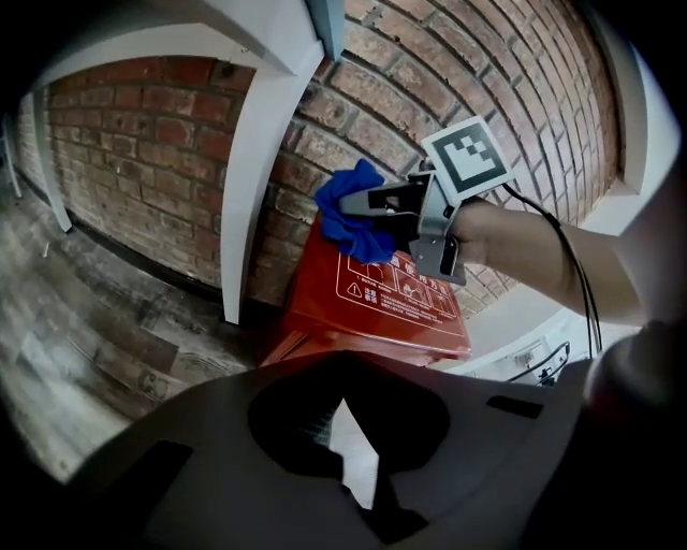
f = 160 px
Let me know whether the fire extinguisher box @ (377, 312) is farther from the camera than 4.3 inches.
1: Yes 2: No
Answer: 1
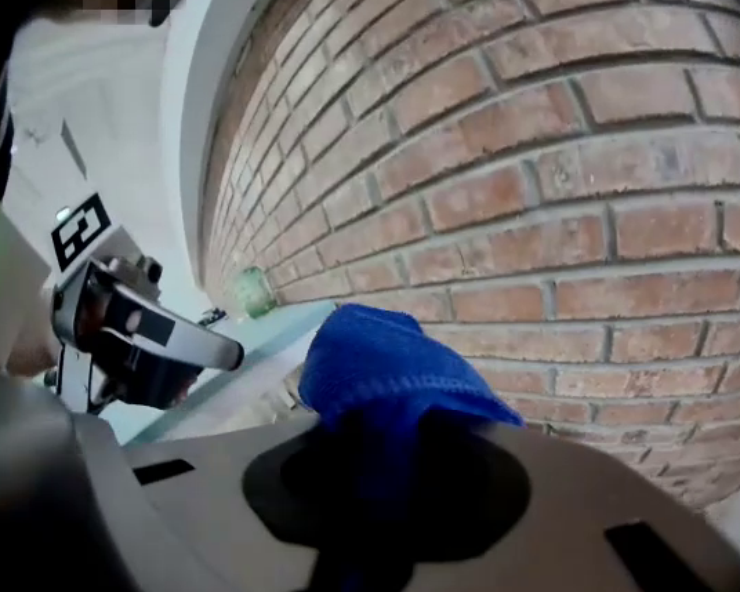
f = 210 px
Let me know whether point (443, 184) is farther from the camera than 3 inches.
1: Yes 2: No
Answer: 1
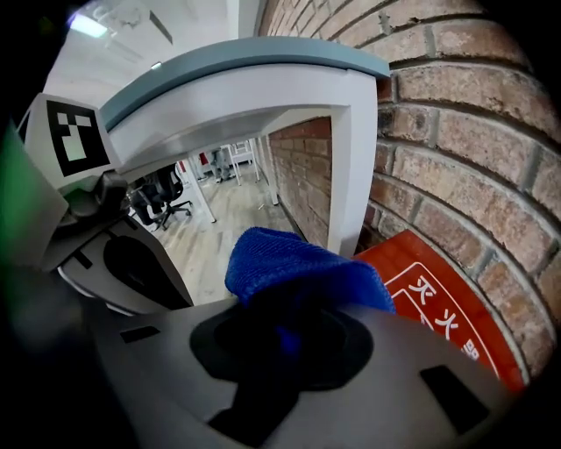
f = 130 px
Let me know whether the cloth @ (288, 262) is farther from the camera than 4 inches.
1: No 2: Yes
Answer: 1
